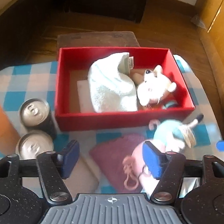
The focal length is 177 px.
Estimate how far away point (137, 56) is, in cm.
44.2
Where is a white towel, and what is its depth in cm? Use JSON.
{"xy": [110, 86], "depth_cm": 40.1}
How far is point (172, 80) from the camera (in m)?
0.427
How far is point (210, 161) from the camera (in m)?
0.084
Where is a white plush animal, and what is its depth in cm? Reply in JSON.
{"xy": [154, 90], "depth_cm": 36.0}
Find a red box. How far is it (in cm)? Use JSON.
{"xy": [124, 118], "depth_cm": 33.4}
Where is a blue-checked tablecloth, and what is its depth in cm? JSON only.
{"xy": [35, 72], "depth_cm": 42.7}
